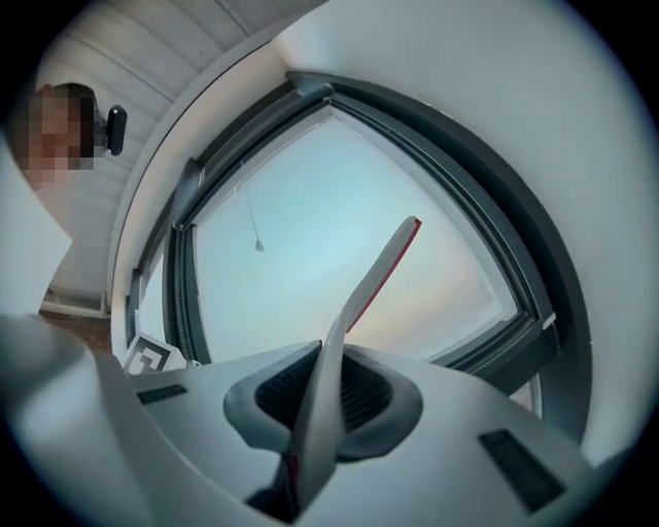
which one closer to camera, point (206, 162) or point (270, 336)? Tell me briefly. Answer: point (270, 336)
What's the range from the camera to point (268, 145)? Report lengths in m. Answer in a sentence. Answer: Its depth is about 0.43 m.
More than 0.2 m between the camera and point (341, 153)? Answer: Yep
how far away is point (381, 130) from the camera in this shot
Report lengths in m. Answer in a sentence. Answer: That's 0.28 m.
